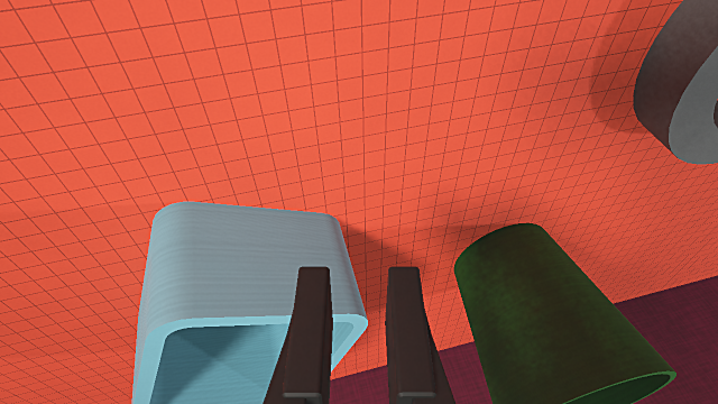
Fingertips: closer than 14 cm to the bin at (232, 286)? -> Yes
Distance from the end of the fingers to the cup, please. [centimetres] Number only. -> 14.0
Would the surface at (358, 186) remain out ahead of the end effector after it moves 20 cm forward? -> No
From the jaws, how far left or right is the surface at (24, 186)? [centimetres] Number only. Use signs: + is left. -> 11.9
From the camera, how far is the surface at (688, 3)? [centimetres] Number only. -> 16.8
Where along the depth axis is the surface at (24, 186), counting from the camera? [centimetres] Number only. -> 15.6
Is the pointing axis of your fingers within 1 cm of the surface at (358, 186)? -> No
